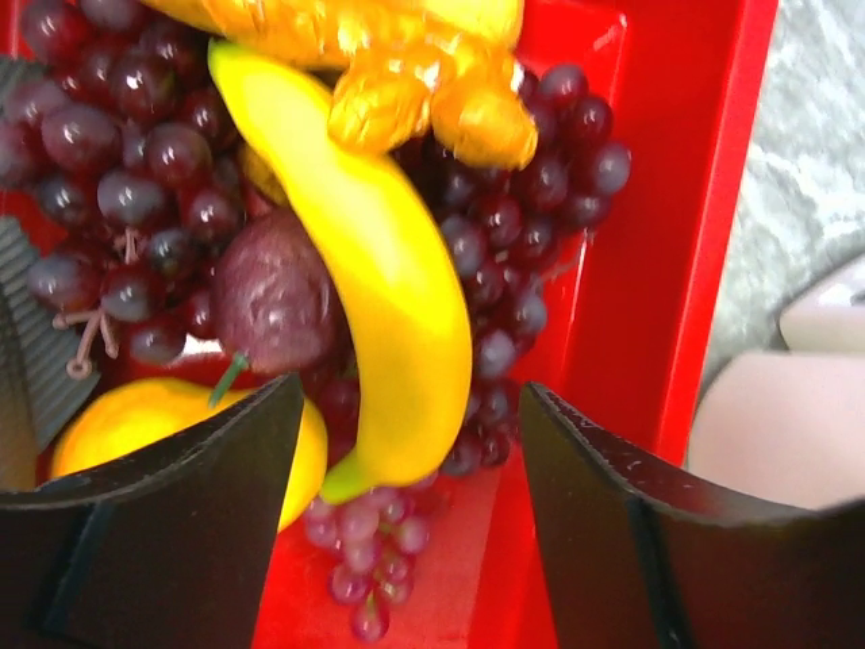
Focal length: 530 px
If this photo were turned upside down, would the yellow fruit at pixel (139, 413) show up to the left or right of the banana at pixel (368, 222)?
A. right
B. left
A
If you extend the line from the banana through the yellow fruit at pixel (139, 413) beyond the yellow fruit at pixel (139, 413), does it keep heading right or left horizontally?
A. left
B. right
A
